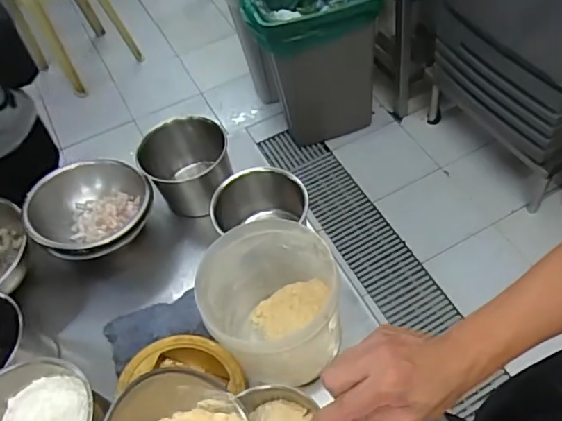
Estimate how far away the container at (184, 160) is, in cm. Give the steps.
Endpoints: (189, 115), (189, 218)
Physical span ≈ 14.9 cm
Span in the image = 218 − 115 = 103 px
Focal length ≈ 490 px
Depth = focal length × physical span ÷ span in the image = 490 × 14.9 ÷ 103 = 70.9 cm
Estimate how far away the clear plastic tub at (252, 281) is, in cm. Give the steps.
Endpoints: (267, 219), (267, 384)
Physical span ≈ 18.6 cm
Span in the image = 384 − 219 = 165 px
Depth = focal length × physical span ÷ span in the image = 490 × 18.6 ÷ 165 = 55.2 cm
